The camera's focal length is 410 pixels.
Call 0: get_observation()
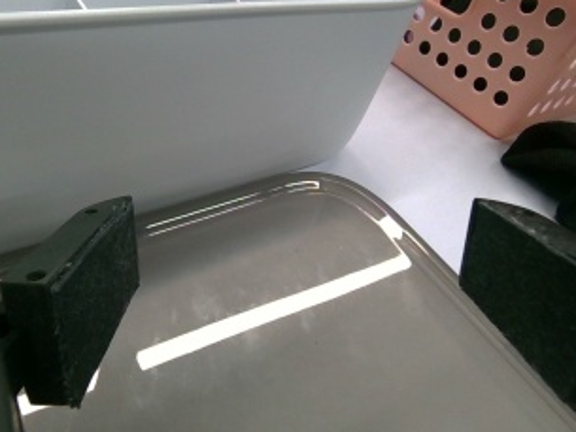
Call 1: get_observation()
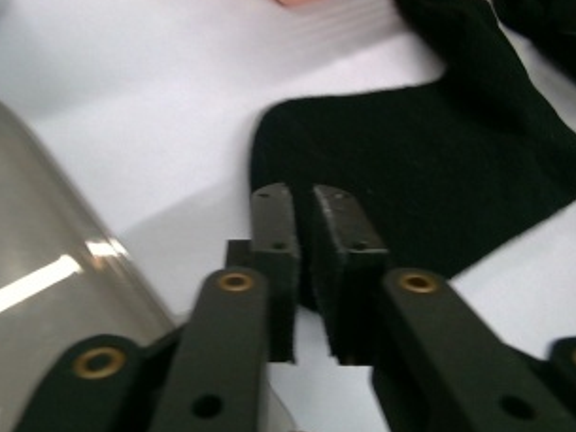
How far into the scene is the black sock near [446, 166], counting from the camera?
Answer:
6.8 inches
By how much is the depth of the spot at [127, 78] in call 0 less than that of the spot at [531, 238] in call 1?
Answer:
3.3 inches
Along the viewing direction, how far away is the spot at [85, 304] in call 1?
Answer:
3.7 inches
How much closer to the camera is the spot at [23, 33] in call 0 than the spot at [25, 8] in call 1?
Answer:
1.8 inches
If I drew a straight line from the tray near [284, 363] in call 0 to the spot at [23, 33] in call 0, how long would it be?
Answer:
4.3 inches
